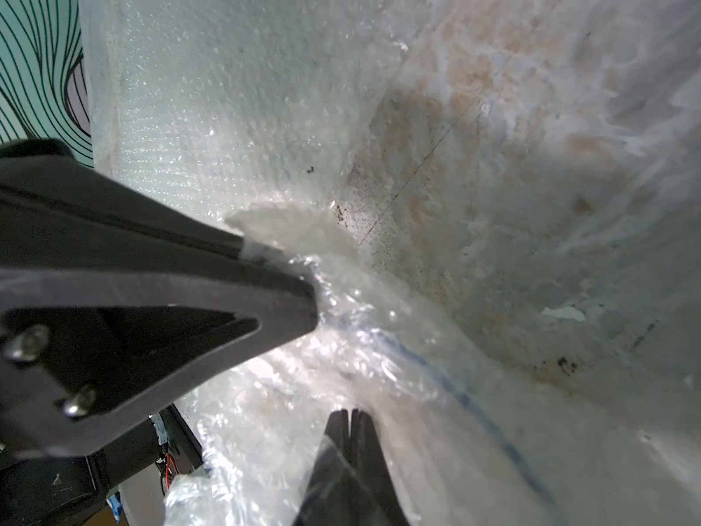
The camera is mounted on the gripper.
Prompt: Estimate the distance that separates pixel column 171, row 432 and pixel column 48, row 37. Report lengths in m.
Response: 0.518

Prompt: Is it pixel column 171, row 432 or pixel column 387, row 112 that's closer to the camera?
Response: pixel column 387, row 112

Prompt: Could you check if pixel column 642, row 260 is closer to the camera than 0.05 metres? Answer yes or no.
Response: No.

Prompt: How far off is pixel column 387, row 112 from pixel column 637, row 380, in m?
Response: 0.122

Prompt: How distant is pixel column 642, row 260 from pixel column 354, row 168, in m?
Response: 0.106

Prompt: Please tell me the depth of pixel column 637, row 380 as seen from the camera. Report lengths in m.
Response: 0.091

